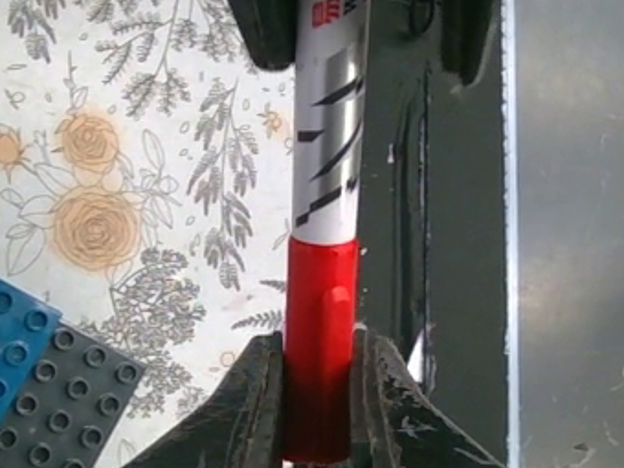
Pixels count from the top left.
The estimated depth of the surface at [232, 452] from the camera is 8.8 centimeters.
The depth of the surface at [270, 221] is 41.9 centimeters.
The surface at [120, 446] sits 37.0 centimeters from the camera.
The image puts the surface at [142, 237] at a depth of 38.8 centimeters.
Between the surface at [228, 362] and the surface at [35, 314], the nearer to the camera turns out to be the surface at [35, 314].
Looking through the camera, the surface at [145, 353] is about 38.1 centimeters away.
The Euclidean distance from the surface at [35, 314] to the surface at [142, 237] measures 7.2 centimeters.
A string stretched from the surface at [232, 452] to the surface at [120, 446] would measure 30.2 centimeters.
